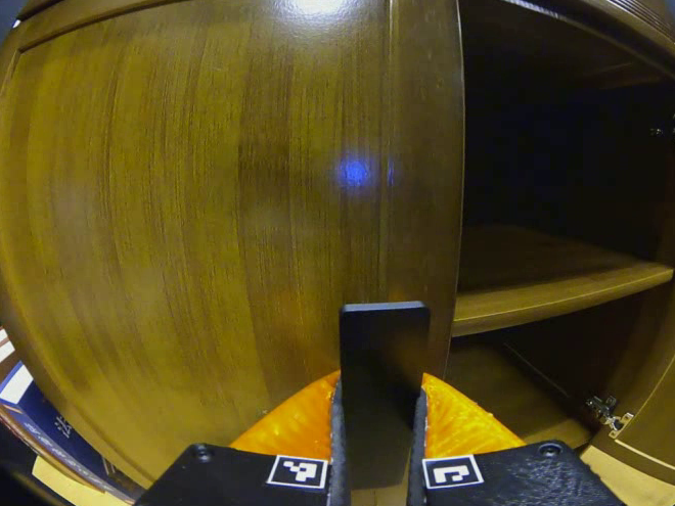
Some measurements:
<question>Estimate the camera's range to point (646, 238).
A) 85.7 centimeters
B) 20.3 centimeters
C) 41.7 centimeters</question>
<answer>B) 20.3 centimeters</answer>
<question>Which is the far one, point (451, 165) or point (510, 415)?
A) point (451, 165)
B) point (510, 415)</question>
<answer>B) point (510, 415)</answer>
<question>Depth estimate for the black handle near (378, 369), please.
A) 1.7 centimeters
B) 11.2 centimeters
C) 3.2 centimeters
D) 6.0 centimeters</question>
<answer>B) 11.2 centimeters</answer>
<question>Work out how far point (200, 145) is from the camera's viewpoint.
A) 1.8 centimeters
B) 11.2 centimeters
C) 3.3 centimeters
D) 6.1 centimeters</question>
<answer>B) 11.2 centimeters</answer>
<question>Is the gap between the camera and point (209, 425) smaller than 31 centimeters?
A) Yes
B) No</question>
<answer>A) Yes</answer>
<question>Measure how far point (510, 415) and the black handle near (378, 369) are from each other.
A) 40.9 centimeters
B) 25.2 centimeters
C) 107.6 centimeters
D) 66.3 centimeters</question>
<answer>A) 40.9 centimeters</answer>
